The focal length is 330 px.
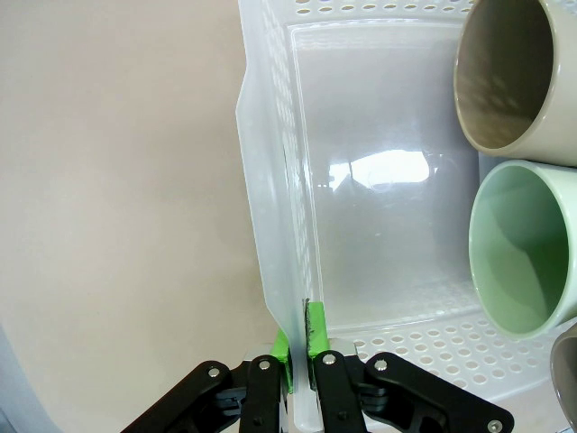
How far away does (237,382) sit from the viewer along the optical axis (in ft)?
0.337

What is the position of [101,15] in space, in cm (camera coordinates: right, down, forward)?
(-14.0, -15.4, 18.1)

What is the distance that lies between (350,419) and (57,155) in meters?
0.266

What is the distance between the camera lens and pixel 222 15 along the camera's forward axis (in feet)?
0.574

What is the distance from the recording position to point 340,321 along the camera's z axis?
213 mm

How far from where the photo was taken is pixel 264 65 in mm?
108

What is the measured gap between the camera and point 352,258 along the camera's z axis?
0.202 m

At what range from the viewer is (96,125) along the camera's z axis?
0.665 ft

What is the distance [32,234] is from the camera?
0.770 ft

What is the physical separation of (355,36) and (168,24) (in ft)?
0.400

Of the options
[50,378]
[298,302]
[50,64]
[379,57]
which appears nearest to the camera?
[298,302]

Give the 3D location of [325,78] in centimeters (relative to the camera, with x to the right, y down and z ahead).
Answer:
(2.2, -8.3, 17.6)

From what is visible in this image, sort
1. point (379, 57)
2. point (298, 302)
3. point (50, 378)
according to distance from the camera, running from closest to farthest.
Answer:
point (298, 302)
point (379, 57)
point (50, 378)

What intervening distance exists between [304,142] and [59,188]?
0.199 m

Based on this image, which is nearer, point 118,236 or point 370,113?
point 370,113

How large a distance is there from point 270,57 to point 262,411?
124 millimetres

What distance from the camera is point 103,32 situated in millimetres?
185

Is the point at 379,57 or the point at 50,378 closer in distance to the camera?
the point at 379,57

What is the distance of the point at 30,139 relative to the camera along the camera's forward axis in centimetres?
21.3

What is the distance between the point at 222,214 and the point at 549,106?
185 mm

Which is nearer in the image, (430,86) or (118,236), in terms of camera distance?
(430,86)

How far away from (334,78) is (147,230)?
6.28 inches

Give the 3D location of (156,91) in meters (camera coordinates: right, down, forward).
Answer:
(-0.087, -0.085, 0.192)
